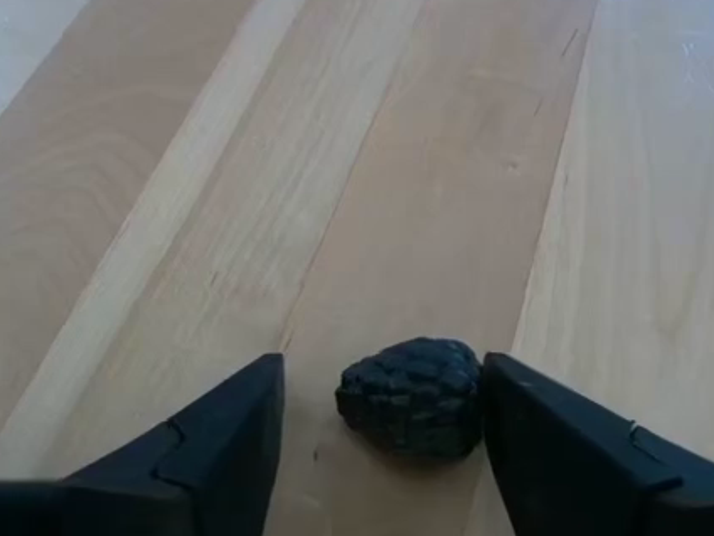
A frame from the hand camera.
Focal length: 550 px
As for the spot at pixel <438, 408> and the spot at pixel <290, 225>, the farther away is the spot at pixel <290, 225>.
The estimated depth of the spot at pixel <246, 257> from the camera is 13.0 cm.
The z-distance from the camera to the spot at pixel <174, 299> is 12.5 cm.
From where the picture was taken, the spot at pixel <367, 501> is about 10.8 cm away.
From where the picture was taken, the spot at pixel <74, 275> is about 12.7 cm away.
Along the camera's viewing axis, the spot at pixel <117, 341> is 12.1 cm out.
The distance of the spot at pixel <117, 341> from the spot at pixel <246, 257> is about 3.5 cm.
